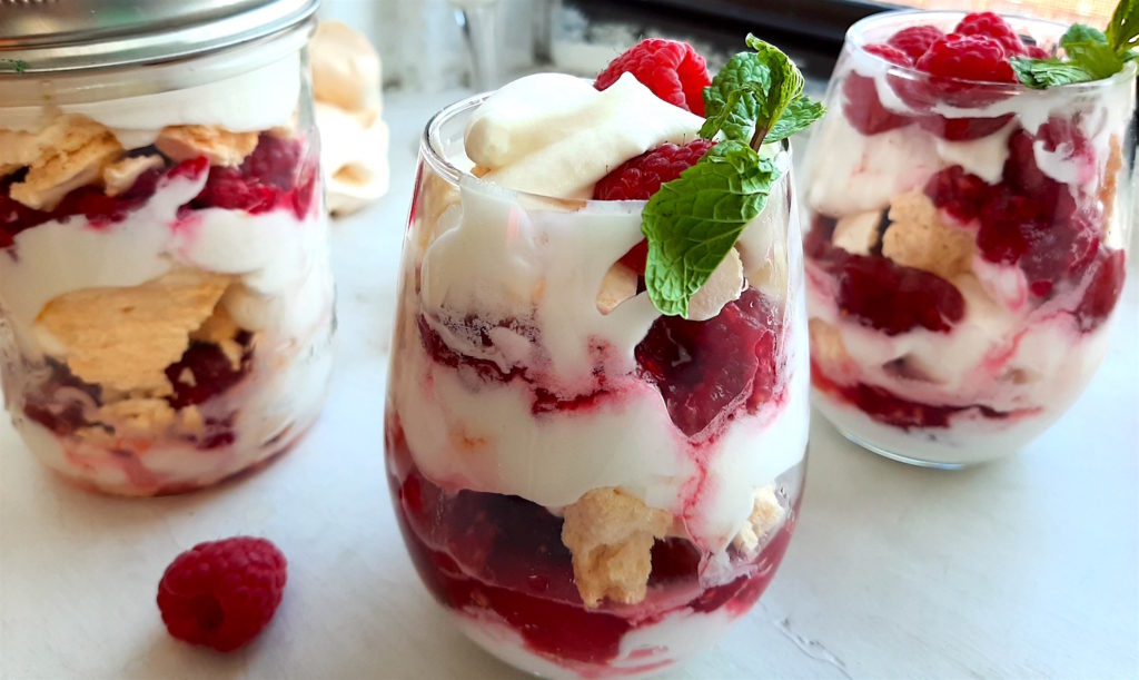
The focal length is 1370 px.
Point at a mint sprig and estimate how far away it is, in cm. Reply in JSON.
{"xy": [723, 175], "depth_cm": 23.2}
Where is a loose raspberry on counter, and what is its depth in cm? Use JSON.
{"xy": [223, 591], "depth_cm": 29.6}
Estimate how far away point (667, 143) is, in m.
0.252
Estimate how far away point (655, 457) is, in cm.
24.5
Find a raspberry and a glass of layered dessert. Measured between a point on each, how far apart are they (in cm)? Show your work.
Raspberry: pixel (713, 361), depth ≈ 24.5 cm
Glass of layered dessert: pixel (591, 377), depth ≈ 24.2 cm
Gap across the image ≈ 2.2 cm
Depth gap = 24.5 - 24.2 = 0.3 cm
Distance = √(gap across the image² + depth gap²) = √(2.2² + 0.3²) = 2.2 cm
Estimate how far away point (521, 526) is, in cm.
25.4
